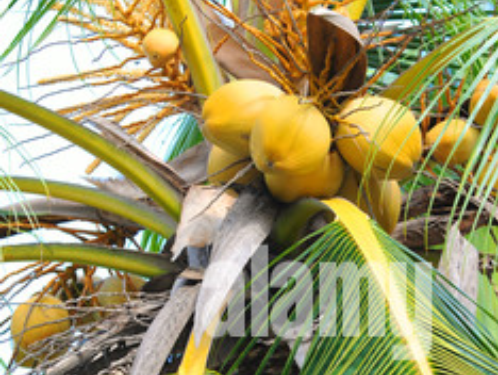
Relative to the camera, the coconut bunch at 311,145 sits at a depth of 13 feet.
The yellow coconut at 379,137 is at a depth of 13 feet.
